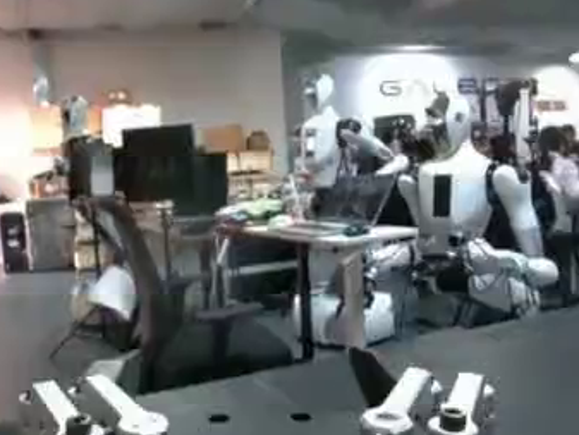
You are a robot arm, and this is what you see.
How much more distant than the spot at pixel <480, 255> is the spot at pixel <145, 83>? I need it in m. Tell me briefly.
I'd say 4.05 meters.
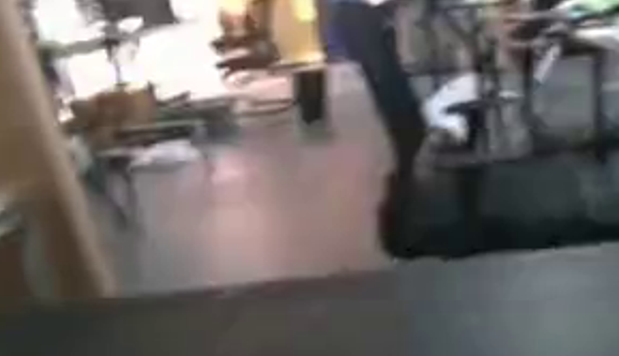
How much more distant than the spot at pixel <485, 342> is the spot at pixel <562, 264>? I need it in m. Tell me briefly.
I'd say 0.10 meters.
